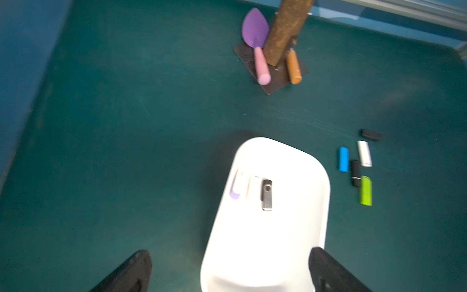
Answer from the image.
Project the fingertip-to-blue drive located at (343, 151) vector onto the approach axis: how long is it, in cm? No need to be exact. Roughly 25 cm.
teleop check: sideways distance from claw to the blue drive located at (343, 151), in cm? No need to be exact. It's 24 cm to the right.
